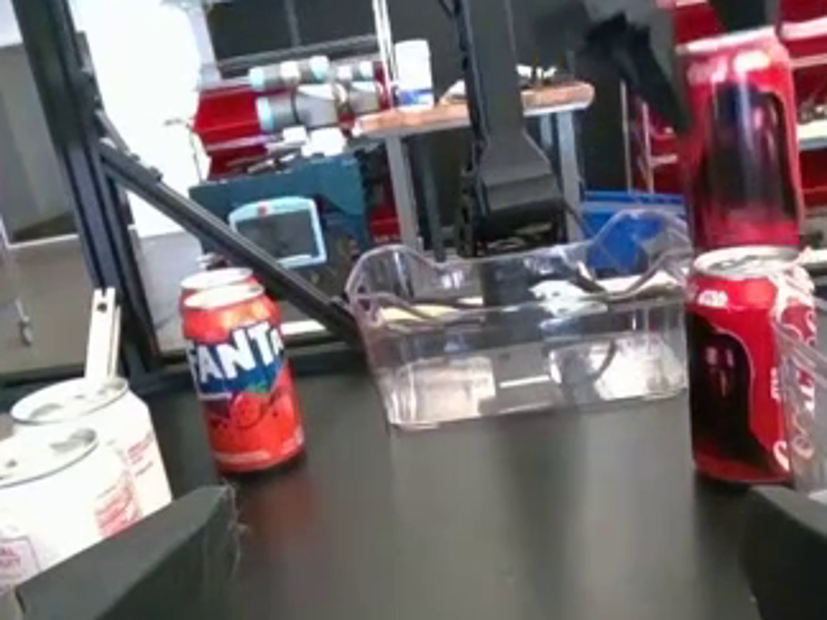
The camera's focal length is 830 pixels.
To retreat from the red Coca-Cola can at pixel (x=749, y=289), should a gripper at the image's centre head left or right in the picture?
Left.

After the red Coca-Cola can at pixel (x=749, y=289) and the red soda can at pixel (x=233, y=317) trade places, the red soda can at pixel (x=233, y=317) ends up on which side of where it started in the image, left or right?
Right.

